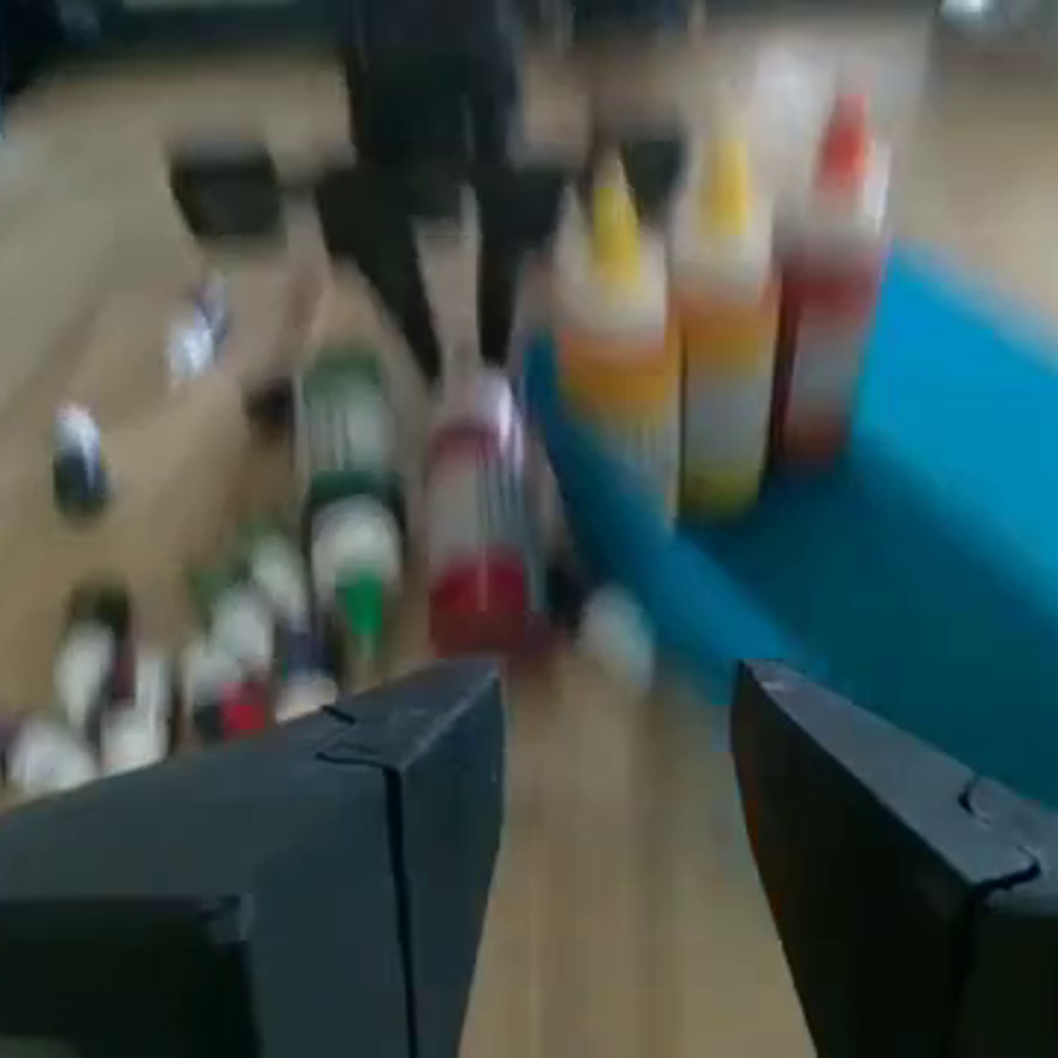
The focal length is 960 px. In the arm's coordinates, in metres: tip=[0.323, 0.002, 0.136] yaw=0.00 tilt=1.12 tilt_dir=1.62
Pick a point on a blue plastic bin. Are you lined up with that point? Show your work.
Blue plastic bin: pixel (1041, 571)
Spot straight below the gripper: (664, 1049)
Offset right in the picture: about 0.115 m
Offset up in the picture: about 0.110 m
Picture right, in the arm's axes = (cos(yaw), sin(yaw)) = (cos(0.00), sin(0.00)) = (1.000, 0.000)
Picture up, in the arm's axes = (-sin(yaw), cos(yaw)) = (0.000, 1.000)
Move = offset right * picture right + offset up * picture up = 0.115 * (1.000, 0.000) + 0.110 * (0.000, 1.000) = (0.115, 0.110) m
Goal = tip + move = (0.323, 0.002) + (0.115, 0.110) = (0.438, 0.112) m
Length of the move = sqrt(0.115^2 + 0.110^2) = 0.159 m
Lined up (within 0.02 m)? 0.159 >= 0.02, so no
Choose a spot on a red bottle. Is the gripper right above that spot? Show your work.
Red bottle: pixel (833, 239)
Spot straight below the gripper: (664, 1049)
Offset right in the picture: about 0.065 m
Offset up in the picture: about 0.176 m
Picture right, in the arm's axes = (cos(yaw), sin(yaw)) = (cos(0.00), sin(0.00)) = (1.000, 0.000)
Picture up, in the arm's axes = (-sin(yaw), cos(yaw)) = (0.000, 1.000)
Move = offset right * picture right + offset up * picture up = 0.065 * (1.000, 0.000) + 0.176 * (0.000, 1.000) = (0.065, 0.176) m
Goal = tip + move = (0.323, 0.002) + (0.065, 0.176) = (0.388, 0.178) m
Length of the move = sqrt(0.065^2 + 0.176^2) = 0.188 m
Lined up (within 0.02 m)? 0.188 >= 0.02, so no
